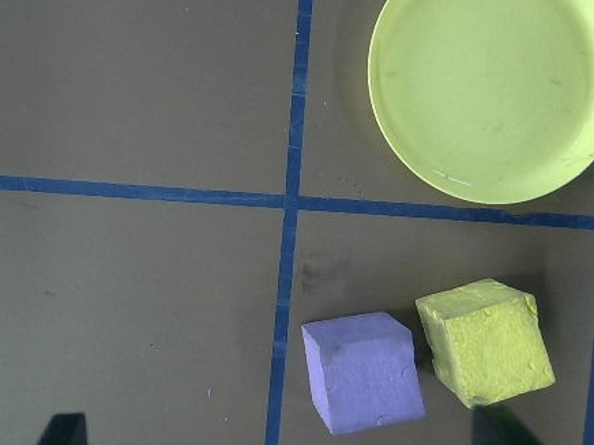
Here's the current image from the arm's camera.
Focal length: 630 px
- Out of the purple block seen at (358, 355) and the yellow plate seen at (499, 66), which is bigger in real life?
- The yellow plate
- To bring the yellow plate seen at (499, 66) to the purple block seen at (358, 355), is the motion to the right or to the left in the image?
- Left
- Which way does the purple block seen at (358, 355) have to go in the picture to reach the yellow plate seen at (499, 66)? Up or down?
- Up
